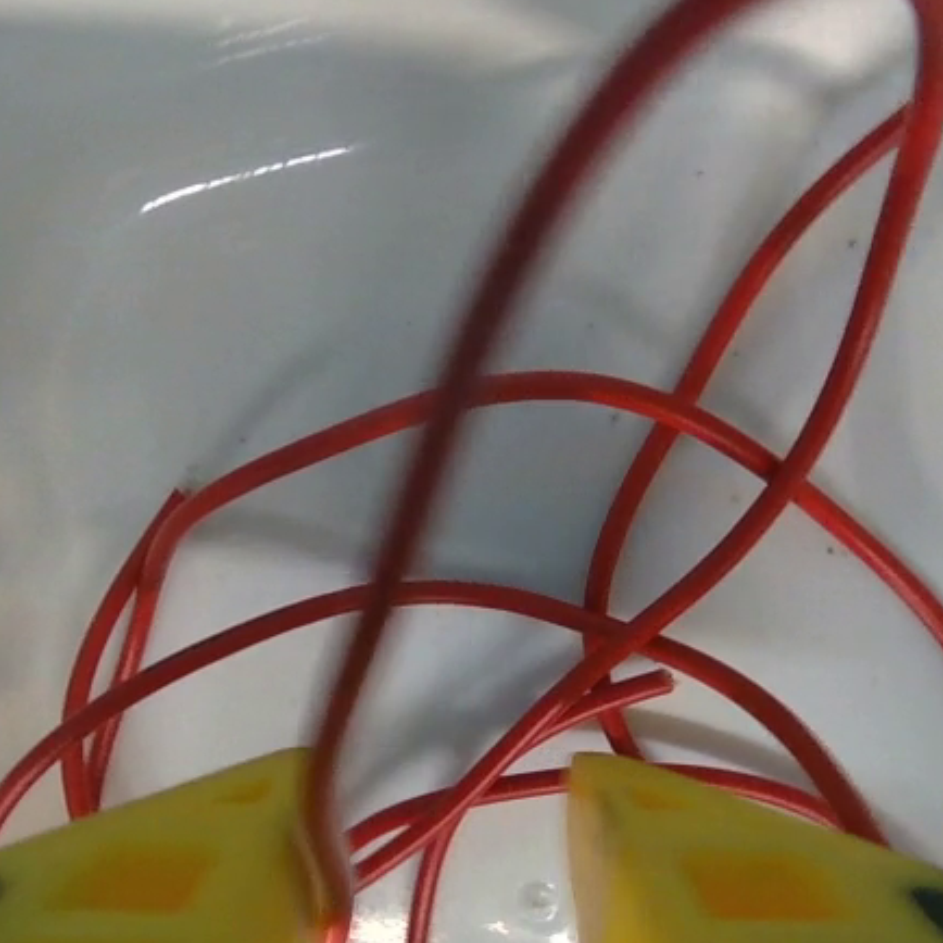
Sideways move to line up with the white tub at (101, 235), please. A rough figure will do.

Centering the tool tip on the white tub at (101, 235) calls for a sideways translation of 0.05 meters to the left.

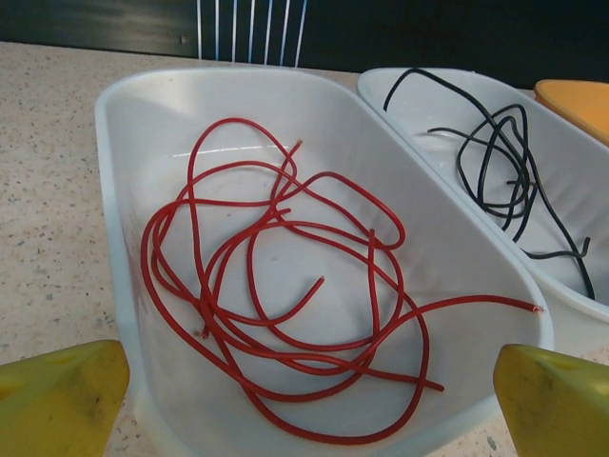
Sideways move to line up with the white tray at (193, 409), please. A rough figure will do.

Centering the tool tip on the white tray at (193, 409) calls for a sideways translation of 0.05 meters to the left.

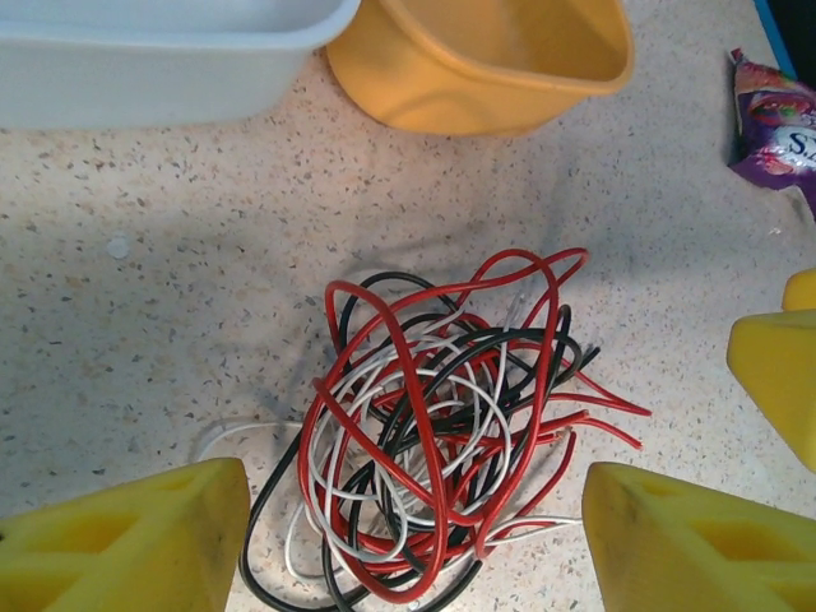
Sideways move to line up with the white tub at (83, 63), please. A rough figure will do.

Centering the tool tip on the white tub at (83, 63) calls for a sideways translation of 0.09 meters to the left.

